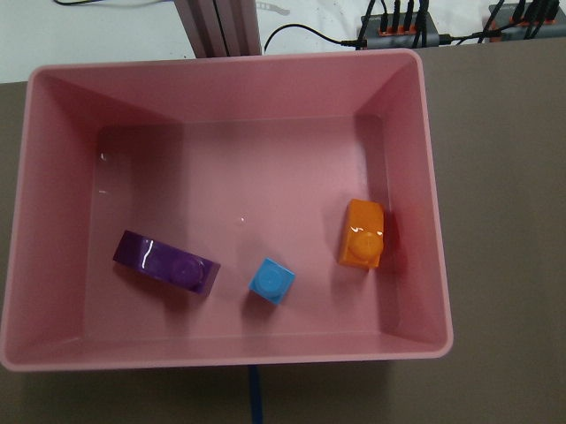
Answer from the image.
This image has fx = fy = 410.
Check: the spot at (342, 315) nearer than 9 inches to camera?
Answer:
no
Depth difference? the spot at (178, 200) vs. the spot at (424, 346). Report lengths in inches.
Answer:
4.6 inches
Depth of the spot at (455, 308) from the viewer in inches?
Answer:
15.2 inches
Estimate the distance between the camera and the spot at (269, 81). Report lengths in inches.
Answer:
14.5 inches
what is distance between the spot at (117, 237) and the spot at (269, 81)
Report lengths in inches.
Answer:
8.4 inches
